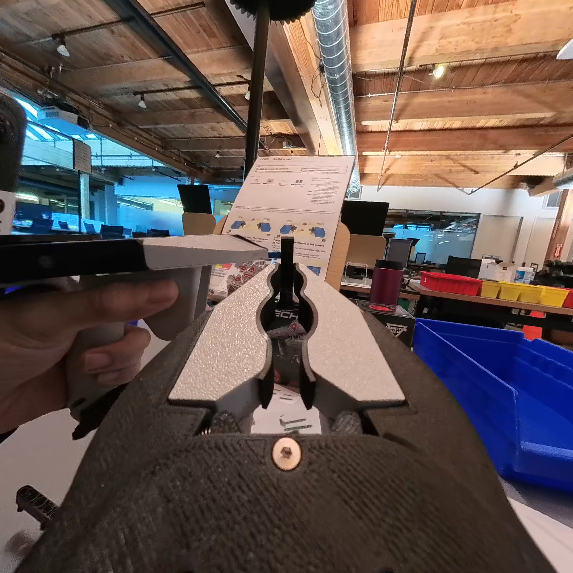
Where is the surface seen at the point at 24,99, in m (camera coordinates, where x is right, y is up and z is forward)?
(-4.251, 3.039, 3.907)

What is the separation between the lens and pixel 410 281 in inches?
77.22

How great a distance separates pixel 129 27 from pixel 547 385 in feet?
16.230

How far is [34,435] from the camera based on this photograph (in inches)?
9.82

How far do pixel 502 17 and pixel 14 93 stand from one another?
6553mm

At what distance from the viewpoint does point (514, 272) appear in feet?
5.788

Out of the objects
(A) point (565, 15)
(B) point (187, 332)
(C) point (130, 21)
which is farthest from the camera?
(C) point (130, 21)

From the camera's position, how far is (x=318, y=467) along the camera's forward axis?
0.048 meters

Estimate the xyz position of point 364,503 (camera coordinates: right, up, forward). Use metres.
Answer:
(0.014, -0.039, 0.043)

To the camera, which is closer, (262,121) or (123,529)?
(123,529)

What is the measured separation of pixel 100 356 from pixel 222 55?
174.55 inches

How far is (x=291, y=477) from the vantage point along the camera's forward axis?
0.046 metres

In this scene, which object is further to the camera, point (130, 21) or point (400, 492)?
point (130, 21)

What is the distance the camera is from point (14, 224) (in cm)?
383.4

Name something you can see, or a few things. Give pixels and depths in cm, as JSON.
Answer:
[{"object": "narrow black lego beam", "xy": [286, 257], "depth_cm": 14.0}, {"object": "instruction board", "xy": [288, 211], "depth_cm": 58.3}]

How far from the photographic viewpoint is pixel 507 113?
339.8 centimetres

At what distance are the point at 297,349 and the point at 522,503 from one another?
278mm

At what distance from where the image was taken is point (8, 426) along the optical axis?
133mm
